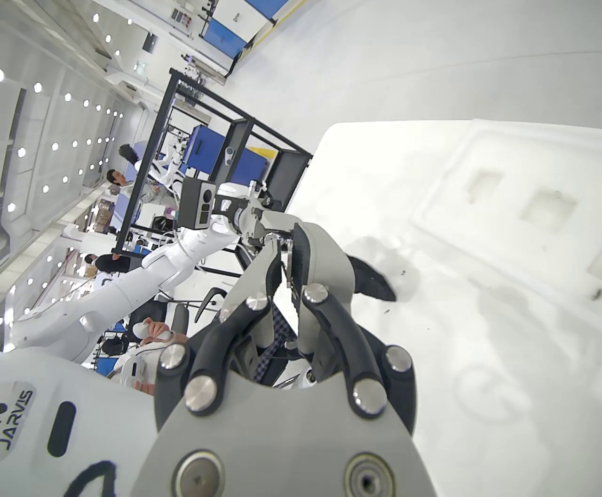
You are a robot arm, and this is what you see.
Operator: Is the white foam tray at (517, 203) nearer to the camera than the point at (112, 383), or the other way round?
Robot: The white foam tray at (517, 203).
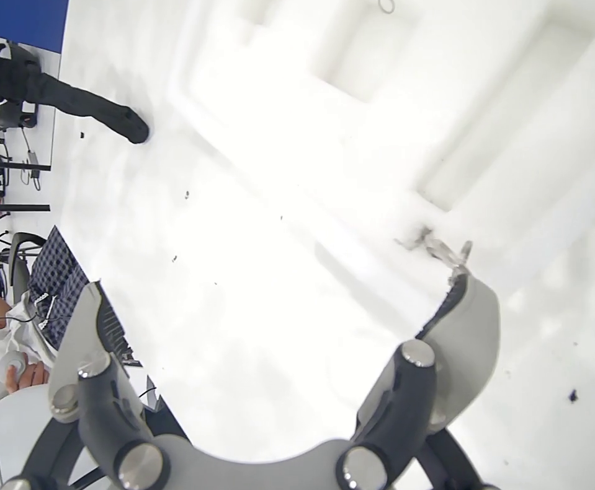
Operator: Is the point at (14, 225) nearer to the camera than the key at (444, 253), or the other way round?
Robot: The key at (444, 253).
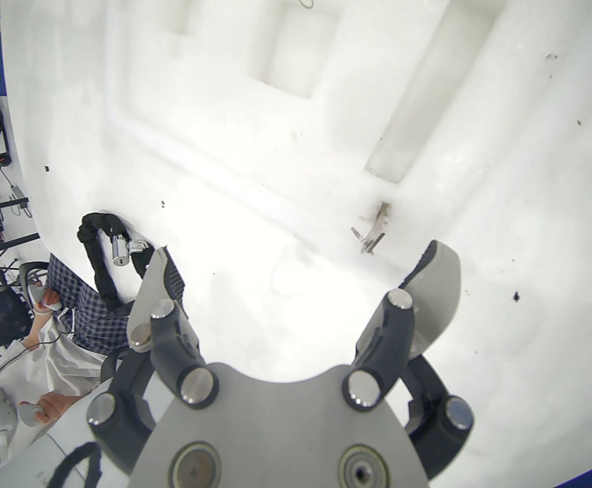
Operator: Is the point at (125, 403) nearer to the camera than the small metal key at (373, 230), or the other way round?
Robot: The point at (125, 403).
